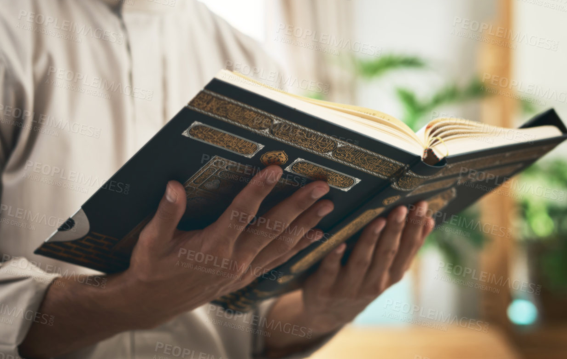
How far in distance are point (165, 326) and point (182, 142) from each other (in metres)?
0.41

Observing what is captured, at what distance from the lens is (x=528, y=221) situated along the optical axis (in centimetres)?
384

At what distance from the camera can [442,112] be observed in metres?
3.70

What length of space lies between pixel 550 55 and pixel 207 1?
206 centimetres

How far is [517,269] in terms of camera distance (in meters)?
3.85

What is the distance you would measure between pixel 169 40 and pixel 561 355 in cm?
342

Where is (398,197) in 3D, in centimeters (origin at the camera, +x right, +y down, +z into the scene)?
(13, 2, 74)

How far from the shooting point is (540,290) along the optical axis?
12.6 ft

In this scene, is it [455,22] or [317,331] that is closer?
[317,331]

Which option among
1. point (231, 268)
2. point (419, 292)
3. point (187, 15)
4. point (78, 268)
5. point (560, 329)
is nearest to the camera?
point (231, 268)

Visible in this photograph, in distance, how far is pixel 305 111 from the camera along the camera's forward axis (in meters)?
0.57

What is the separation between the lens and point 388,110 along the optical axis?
4.10 meters

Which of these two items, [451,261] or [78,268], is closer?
[78,268]

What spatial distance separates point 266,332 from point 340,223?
0.38 metres

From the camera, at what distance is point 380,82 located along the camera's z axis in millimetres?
4082

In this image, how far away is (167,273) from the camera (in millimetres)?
704

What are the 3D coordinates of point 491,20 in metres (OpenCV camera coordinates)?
(1.29, -0.99, 4.07)

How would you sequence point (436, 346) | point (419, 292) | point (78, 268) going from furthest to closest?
1. point (419, 292)
2. point (436, 346)
3. point (78, 268)

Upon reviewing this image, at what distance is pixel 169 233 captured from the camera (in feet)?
2.19

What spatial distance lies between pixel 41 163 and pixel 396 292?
123 inches

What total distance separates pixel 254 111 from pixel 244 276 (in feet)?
0.91

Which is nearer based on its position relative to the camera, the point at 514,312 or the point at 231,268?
the point at 231,268

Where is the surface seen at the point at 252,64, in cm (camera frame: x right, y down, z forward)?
(-6, -21, 116)
